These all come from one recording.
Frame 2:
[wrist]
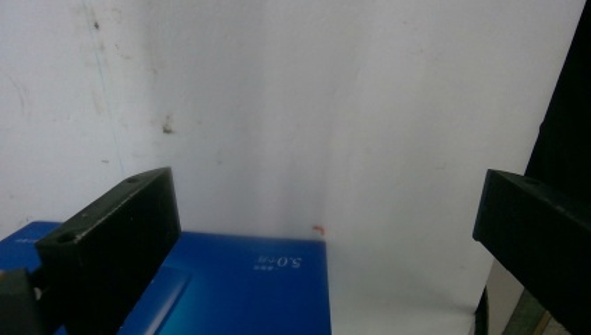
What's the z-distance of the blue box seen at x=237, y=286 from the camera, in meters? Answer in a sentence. Measured from the camera, the blue box seen at x=237, y=286 is 0.197 meters away.
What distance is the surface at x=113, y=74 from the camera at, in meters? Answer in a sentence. From the lens, the surface at x=113, y=74 is about 0.201 meters away.
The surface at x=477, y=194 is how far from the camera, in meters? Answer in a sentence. The distance between the lens and the surface at x=477, y=194 is 0.223 meters.
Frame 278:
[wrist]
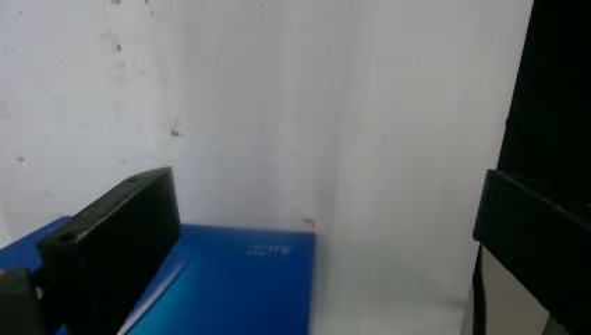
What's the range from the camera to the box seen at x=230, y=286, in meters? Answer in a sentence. The distance between the camera and the box seen at x=230, y=286 comes out to 0.205 meters.
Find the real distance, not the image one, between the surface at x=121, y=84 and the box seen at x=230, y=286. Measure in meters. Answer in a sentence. The straight-line distance between the surface at x=121, y=84 and the box seen at x=230, y=286 is 0.179 meters.
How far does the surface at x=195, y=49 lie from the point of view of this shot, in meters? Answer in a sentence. The camera depth at the surface at x=195, y=49 is 0.226 meters.
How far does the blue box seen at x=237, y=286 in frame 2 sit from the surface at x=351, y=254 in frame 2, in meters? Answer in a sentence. The vector from the surface at x=351, y=254 in frame 2 to the blue box seen at x=237, y=286 in frame 2 has a length of 0.099 meters.
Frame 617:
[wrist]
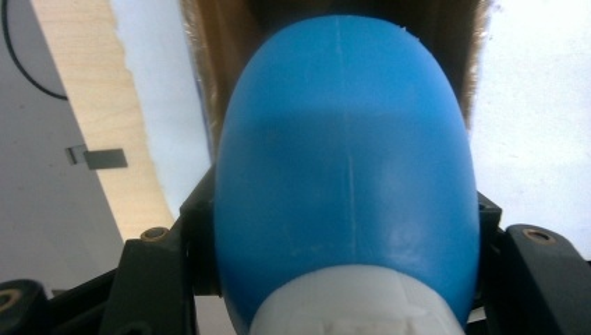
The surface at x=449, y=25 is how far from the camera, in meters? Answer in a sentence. The camera is separated from the surface at x=449, y=25 by 0.113 meters.
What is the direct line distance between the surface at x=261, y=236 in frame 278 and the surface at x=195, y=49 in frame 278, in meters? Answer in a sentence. distance from the surface at x=261, y=236 in frame 278 to the surface at x=195, y=49 in frame 278 is roughly 0.158 meters
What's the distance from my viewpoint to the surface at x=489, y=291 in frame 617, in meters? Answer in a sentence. By my estimate, the surface at x=489, y=291 in frame 617 is 0.075 meters from the camera.
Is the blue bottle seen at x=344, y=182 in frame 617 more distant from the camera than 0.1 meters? no
